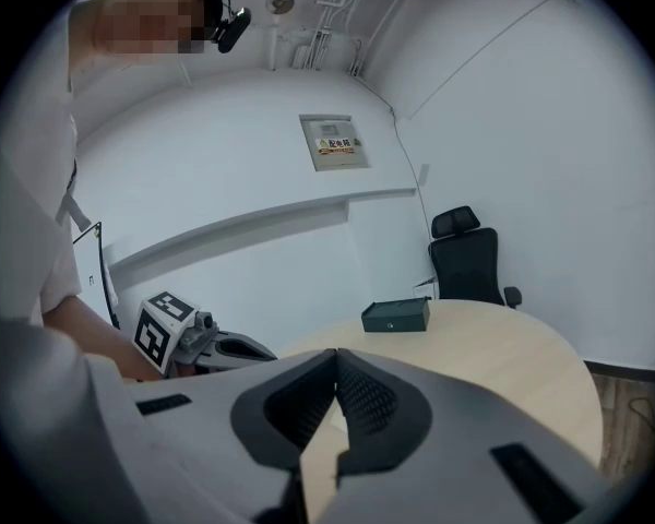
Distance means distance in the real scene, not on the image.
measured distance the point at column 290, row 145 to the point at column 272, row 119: 30 centimetres
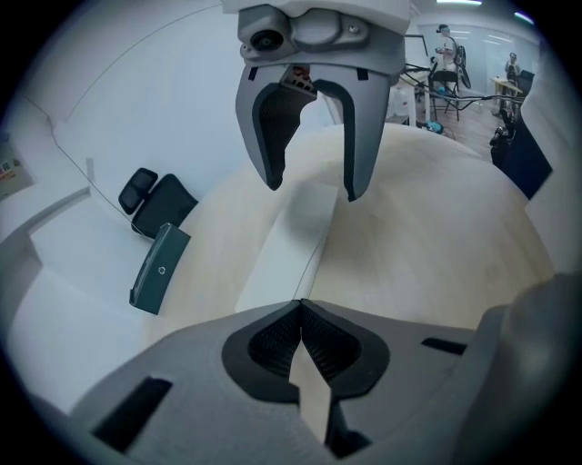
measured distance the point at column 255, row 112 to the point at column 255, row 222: 17 centimetres
